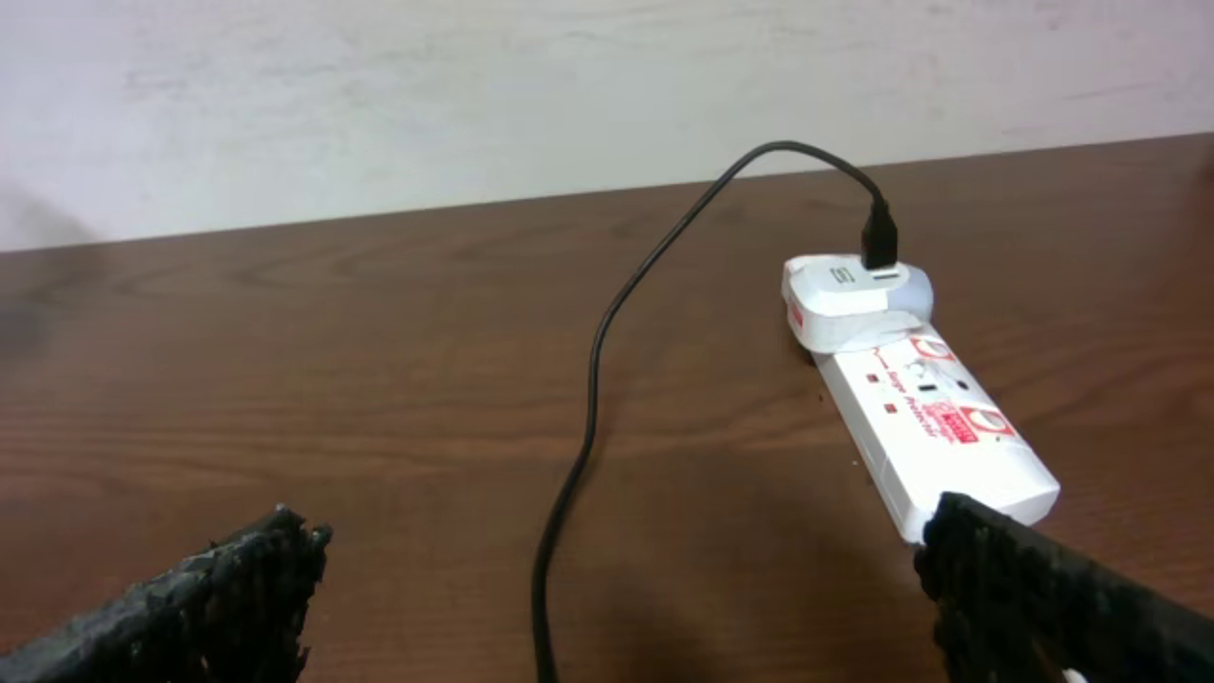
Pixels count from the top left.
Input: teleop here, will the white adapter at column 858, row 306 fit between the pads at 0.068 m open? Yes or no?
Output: Yes.
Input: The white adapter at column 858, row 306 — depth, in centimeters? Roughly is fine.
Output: About 31 cm.
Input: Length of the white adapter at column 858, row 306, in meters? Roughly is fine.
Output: My estimate is 0.07 m.
